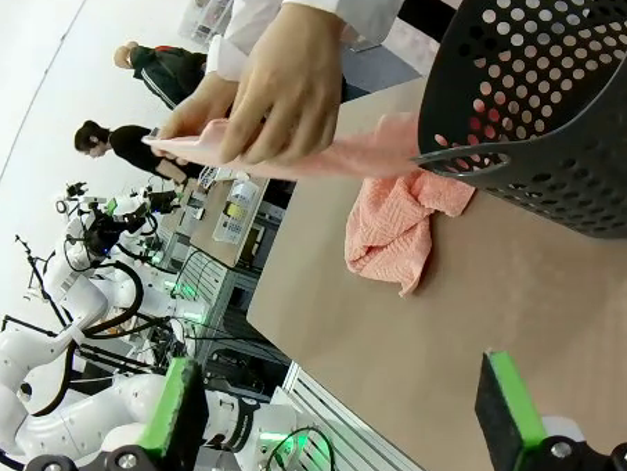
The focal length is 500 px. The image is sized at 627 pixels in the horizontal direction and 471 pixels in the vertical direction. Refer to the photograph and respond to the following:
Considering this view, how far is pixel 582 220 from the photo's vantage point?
396 millimetres

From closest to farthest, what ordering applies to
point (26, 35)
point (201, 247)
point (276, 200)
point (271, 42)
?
point (271, 42)
point (276, 200)
point (201, 247)
point (26, 35)

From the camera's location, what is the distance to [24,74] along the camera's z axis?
138.07 inches

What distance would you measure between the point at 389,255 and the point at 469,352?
22.5 centimetres

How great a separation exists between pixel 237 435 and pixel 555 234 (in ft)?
2.743

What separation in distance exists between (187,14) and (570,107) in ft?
13.399

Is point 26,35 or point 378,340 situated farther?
point 26,35

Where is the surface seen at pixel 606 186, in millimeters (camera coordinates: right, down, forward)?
(220, -37, 331)

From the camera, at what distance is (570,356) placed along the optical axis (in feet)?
1.438

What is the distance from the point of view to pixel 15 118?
3554 mm

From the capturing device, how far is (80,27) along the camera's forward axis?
11.853 ft

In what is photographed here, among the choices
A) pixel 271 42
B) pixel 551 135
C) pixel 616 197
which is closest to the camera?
pixel 551 135

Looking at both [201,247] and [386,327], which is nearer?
[386,327]

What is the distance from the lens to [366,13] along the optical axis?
0.404 m

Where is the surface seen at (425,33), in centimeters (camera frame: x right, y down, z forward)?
(18.4, -33.2, 76.5)

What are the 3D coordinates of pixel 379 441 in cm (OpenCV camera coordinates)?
(12.0, 37.4, 85.5)

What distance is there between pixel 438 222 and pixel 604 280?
30.5 cm

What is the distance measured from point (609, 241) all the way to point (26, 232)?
4308 mm

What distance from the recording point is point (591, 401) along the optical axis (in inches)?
15.68

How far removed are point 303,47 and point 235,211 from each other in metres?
1.926

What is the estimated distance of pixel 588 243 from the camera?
0.468 metres

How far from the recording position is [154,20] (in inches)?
151.34

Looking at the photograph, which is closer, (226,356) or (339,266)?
(339,266)
